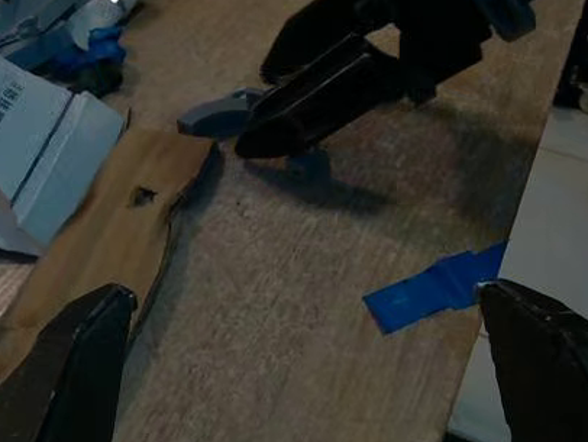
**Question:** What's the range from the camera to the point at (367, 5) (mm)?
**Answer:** Somewhere near 202mm.

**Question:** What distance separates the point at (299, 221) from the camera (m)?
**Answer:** Maybe 0.223m.

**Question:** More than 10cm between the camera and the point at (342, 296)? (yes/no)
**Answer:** yes

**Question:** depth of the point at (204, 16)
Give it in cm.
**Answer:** I'd estimate 33.5cm.

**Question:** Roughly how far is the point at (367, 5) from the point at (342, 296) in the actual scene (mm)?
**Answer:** My estimate is 100mm.

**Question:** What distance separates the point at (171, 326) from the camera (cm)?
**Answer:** It's roughly 19.1cm from the lens.

